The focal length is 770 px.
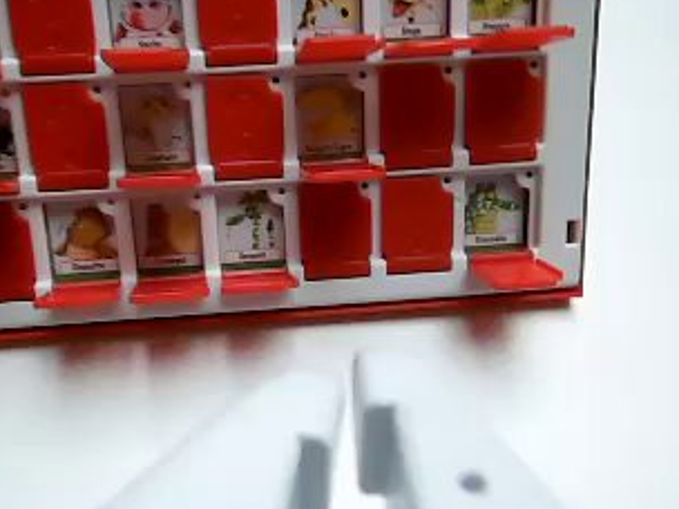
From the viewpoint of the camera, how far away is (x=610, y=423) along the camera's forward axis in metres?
0.290

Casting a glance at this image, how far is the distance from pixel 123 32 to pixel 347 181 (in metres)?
0.094

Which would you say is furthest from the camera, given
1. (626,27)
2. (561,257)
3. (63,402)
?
(626,27)

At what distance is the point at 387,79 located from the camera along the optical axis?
282 mm

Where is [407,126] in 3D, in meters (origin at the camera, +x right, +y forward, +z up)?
(0.024, 0.286, 0.046)

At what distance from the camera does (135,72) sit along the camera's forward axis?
261 millimetres

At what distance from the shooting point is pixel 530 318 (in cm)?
31.3

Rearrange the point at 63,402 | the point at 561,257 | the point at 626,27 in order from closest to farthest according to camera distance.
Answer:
the point at 63,402 < the point at 561,257 < the point at 626,27

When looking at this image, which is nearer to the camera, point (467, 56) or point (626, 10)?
point (467, 56)

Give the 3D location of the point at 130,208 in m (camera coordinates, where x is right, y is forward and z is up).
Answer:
(-0.077, 0.281, 0.017)

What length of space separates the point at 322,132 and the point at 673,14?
0.242 meters

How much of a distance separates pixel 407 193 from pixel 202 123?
79mm

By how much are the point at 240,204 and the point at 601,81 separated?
20.7 centimetres

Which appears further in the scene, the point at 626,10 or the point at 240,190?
the point at 626,10

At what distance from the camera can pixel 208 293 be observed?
27.8 cm

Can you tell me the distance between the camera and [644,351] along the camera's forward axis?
1.014 feet

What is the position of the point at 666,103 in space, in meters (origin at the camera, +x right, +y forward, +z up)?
(0.154, 0.390, 0.071)

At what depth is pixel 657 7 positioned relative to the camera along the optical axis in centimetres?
43.1

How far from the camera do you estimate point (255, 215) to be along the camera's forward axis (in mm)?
290

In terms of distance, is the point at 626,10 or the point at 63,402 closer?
the point at 63,402

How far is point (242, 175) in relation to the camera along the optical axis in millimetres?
282

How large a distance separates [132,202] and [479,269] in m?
0.131

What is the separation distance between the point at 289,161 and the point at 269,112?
0.019 meters
